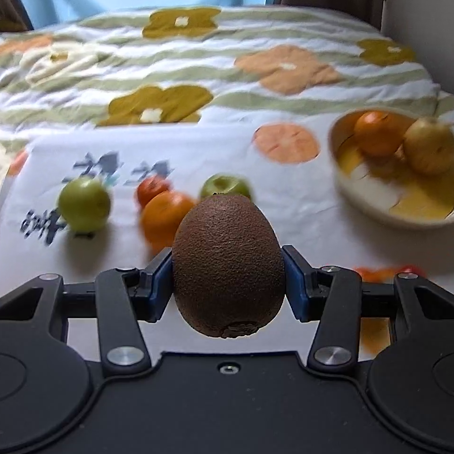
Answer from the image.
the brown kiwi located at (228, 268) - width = 1.6 inches
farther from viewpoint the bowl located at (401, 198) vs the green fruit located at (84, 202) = The bowl
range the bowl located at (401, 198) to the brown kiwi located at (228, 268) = 12.3 inches
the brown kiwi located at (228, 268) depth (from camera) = 4.7 inches
